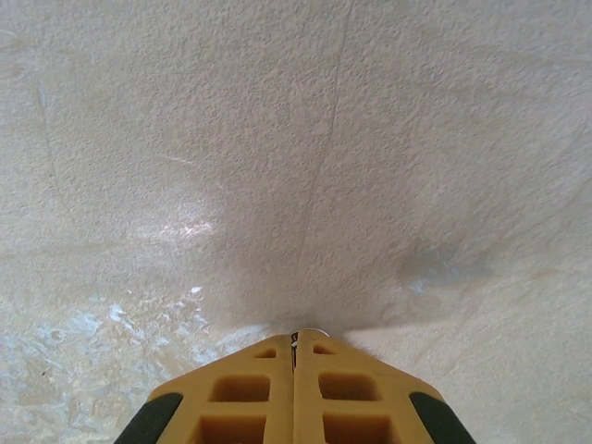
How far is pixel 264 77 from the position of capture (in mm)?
69

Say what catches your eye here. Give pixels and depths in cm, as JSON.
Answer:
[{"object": "key", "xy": [309, 333], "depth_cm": 9.0}]

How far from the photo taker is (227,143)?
0.076 m

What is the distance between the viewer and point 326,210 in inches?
3.25

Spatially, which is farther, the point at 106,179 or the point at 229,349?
the point at 229,349

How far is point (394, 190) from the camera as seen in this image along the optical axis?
79mm

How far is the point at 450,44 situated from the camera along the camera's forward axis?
0.213 feet

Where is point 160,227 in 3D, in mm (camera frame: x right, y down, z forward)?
(-32, 2, 87)

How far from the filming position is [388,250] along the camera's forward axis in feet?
0.285

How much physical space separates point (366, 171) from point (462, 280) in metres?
0.039

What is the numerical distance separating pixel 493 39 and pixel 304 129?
0.037m

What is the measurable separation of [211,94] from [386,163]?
38 millimetres

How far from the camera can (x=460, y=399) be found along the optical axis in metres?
0.112

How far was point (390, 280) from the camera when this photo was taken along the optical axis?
91mm

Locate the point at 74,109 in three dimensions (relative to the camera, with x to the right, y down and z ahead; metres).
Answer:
(-0.045, -0.023, 0.074)

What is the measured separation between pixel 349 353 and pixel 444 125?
0.052 meters

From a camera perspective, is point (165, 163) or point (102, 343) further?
point (102, 343)
